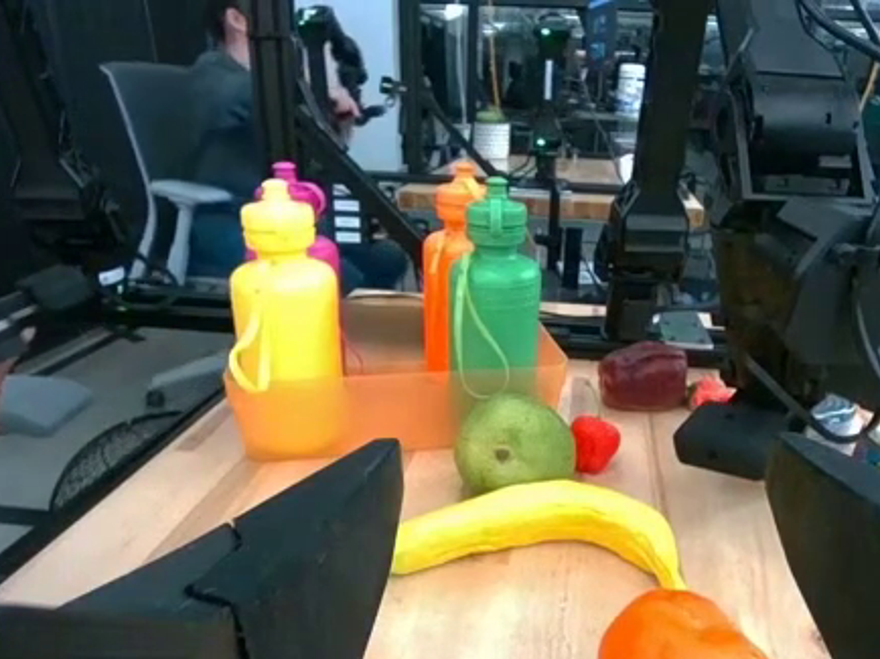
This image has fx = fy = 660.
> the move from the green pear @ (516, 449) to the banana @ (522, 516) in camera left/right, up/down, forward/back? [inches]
Right 0.2 inches / down 1.4 inches / back 1.0 inches.
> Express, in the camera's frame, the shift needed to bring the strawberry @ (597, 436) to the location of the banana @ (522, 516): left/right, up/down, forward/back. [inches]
Left 2.1 inches / down 1.4 inches / back 3.7 inches.
